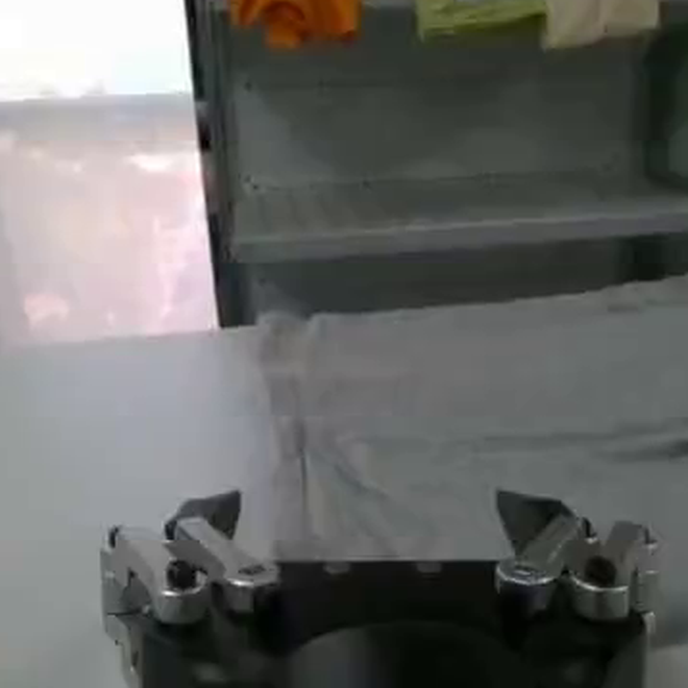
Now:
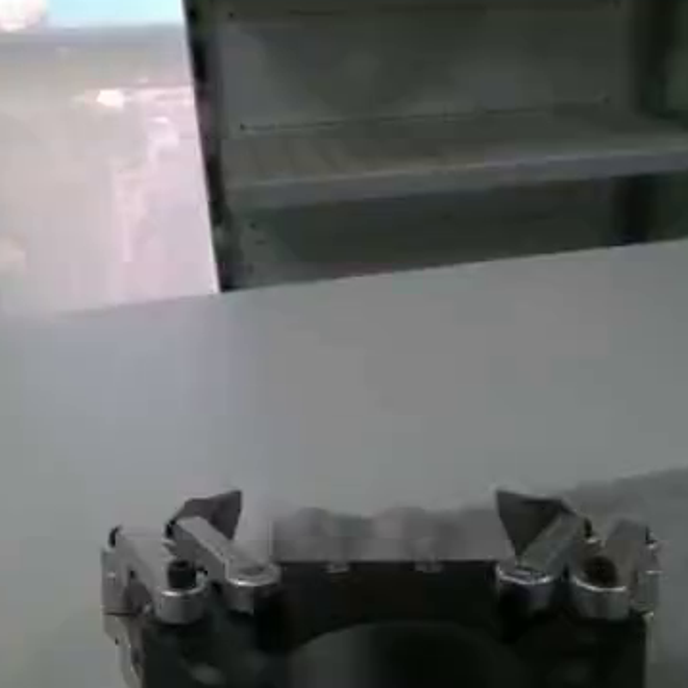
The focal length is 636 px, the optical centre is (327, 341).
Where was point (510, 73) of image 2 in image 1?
[514, 141]
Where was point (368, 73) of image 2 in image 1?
[377, 139]
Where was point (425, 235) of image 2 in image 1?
[433, 292]
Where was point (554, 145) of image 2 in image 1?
[550, 207]
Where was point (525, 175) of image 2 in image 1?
[520, 235]
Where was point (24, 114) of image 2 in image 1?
[59, 173]
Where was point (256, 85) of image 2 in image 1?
[272, 149]
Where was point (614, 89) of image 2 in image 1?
[617, 156]
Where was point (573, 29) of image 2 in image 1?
[575, 100]
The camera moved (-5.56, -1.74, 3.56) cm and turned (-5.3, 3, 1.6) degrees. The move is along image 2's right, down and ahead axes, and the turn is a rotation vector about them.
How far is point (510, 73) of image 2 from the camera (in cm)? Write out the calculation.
In image 1: (514, 141)
Lens distortion: small
Without the rotation = (514, 141) rotated by (5.3, -3, -1.6) degrees = (478, 73)
Shift in x = 478 - 510 = -32 px
Pixels from centre = 478 - 327 = 151 px
Depth = (focal length * move right - pixels from centre * move ahead) / shift = (636 * (-5.56) - 151 * 3.56) / (-32) = (-3536.16 - 537.56) / (-32) = -4073.72 / (-32) = 127.3 cm
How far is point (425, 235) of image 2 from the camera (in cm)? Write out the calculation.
In image 1: (433, 292)
Lens distortion: small
Without the rotation = (433, 292) rotated by (5.3, -3, -1.6) degrees = (398, 230)
Shift in x = 398 - 425 = -27 px
Pixels from centre = 398 - 327 = 71 px
Depth = (focal length * move right - pixels from centre * move ahead) / shift = (636 * (-5.56) - 71 * 3.56) / (-27) = (-3536.16 - 252.76) / (-27) = -3788.92 / (-27) = 140.3 cm
